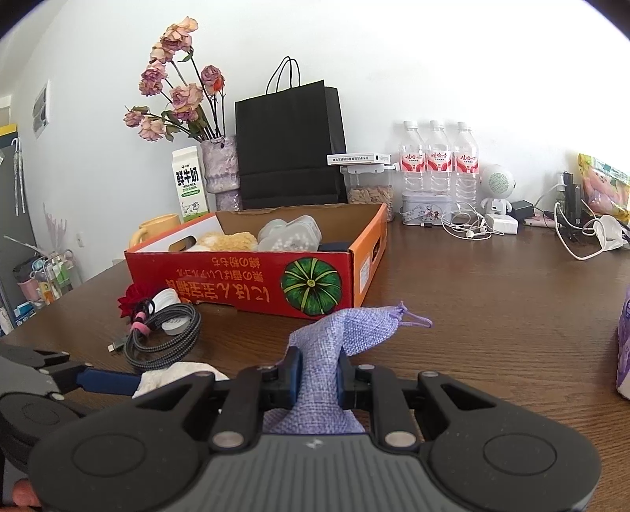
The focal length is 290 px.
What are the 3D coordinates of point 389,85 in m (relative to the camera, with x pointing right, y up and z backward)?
(0.175, 0.473, -0.564)

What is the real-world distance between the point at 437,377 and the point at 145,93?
0.888m

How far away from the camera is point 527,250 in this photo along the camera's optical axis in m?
0.396

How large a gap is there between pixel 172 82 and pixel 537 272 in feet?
3.592

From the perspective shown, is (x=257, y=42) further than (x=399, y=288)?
Yes

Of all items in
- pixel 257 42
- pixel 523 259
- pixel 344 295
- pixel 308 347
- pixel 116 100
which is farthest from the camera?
pixel 116 100

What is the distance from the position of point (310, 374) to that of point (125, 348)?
0.713 ft

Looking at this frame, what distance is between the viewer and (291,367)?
0.105m

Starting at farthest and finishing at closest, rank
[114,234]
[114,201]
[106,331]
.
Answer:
[114,234] → [114,201] → [106,331]

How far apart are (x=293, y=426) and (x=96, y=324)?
367mm

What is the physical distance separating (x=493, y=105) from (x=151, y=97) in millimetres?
1085

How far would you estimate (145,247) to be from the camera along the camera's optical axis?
0.383 metres

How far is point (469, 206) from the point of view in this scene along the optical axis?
1.917 ft

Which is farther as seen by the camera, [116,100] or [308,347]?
[116,100]

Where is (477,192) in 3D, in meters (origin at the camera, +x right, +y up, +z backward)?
(0.368, 0.209, -0.571)

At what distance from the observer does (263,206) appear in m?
0.693

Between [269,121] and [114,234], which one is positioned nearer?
[269,121]

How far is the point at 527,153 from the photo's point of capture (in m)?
0.507

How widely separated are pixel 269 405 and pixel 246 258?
201mm

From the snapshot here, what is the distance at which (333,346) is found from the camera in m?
0.124

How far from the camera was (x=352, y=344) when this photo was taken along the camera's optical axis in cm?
14.1

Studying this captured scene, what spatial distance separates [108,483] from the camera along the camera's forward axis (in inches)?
1.33

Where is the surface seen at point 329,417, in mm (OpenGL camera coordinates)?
(5, -47, -96)
